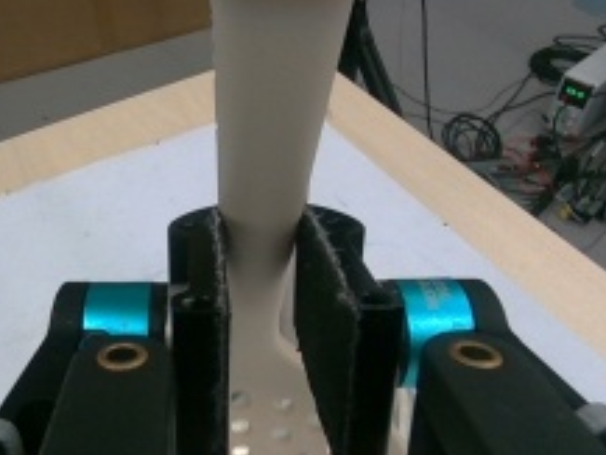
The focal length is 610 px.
Query: Can you tell how far the spot at (60,4) is from the camera? (Unit: centimeters) A rough figure will do. Leave out the unit.
Result: 172
Query: Relative to the spot at (467,258), how far back does the spot at (74,138) sit? (Unit: centimeters) A rough figure will do. Leave out the unit.
Result: 10
Query: I'm wondering how far the spot at (18,110) is from the spot at (467,258). (Unit: centimeters) A rough figure will do. Leave out the unit.
Result: 157
